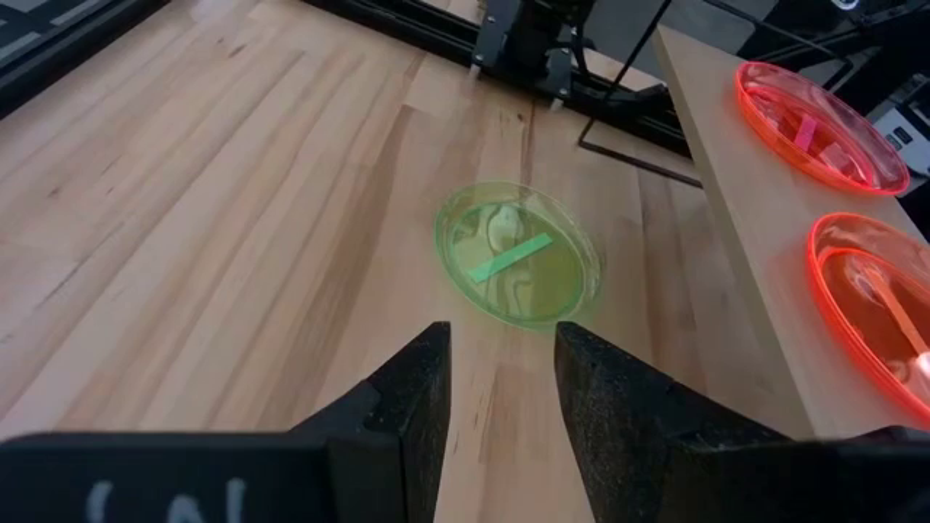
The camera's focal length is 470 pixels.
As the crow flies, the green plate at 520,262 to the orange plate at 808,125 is 26.7cm.
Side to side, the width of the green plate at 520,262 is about 15.3cm.
